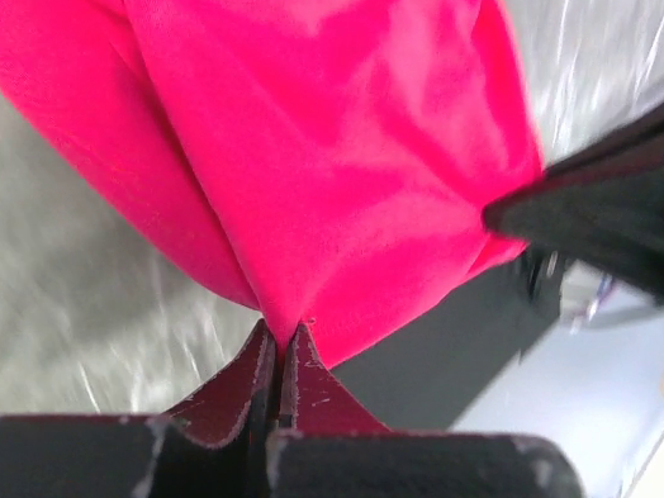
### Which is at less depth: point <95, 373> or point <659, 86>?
Point <95, 373>

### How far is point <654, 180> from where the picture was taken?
0.171 metres

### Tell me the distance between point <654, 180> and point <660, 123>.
0.019 metres

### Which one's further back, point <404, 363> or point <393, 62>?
Point <404, 363>

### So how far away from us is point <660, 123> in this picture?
0.172 metres

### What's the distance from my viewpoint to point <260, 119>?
0.165 metres

